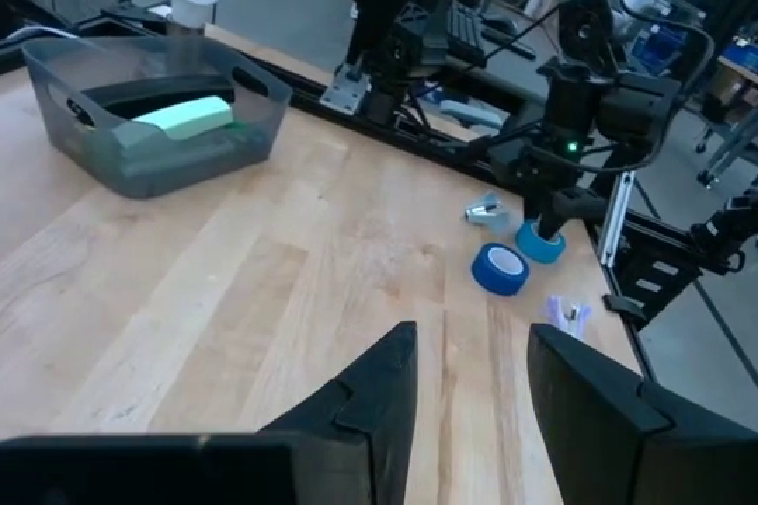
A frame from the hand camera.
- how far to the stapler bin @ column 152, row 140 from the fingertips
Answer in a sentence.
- The stapler bin @ column 152, row 140 is located 0.370 m from the end effector's fingertips.
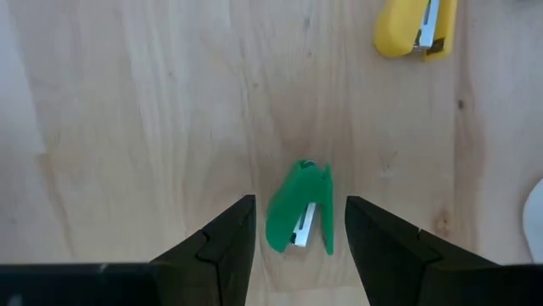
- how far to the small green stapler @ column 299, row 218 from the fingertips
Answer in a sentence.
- The small green stapler @ column 299, row 218 is located 0.012 m from the end effector's fingertips.
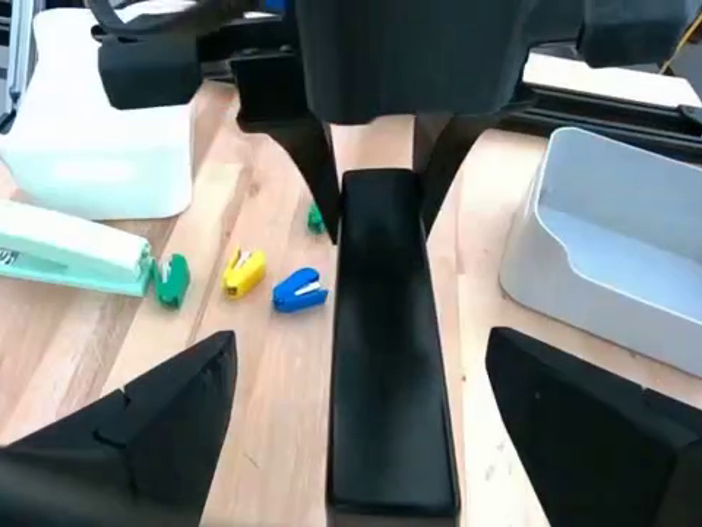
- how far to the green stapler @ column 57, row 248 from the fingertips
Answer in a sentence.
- The green stapler @ column 57, row 248 is located 0.274 m from the end effector's fingertips.
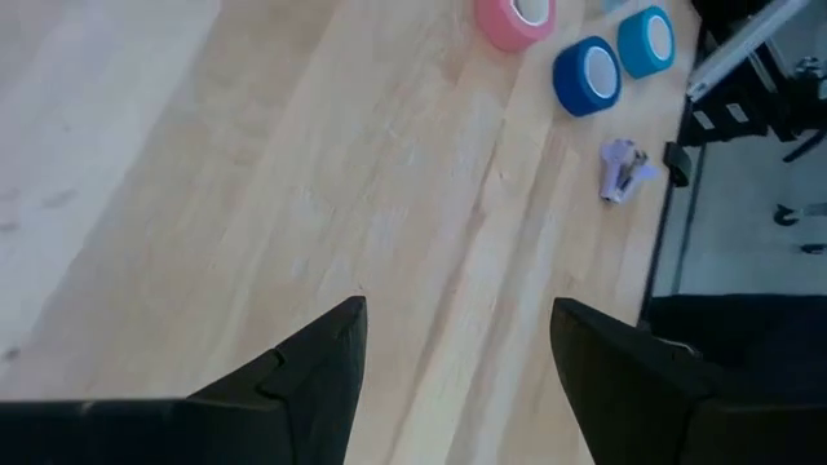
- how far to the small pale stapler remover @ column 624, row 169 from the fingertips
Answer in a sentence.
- The small pale stapler remover @ column 624, row 169 is located 0.334 m from the end effector's fingertips.
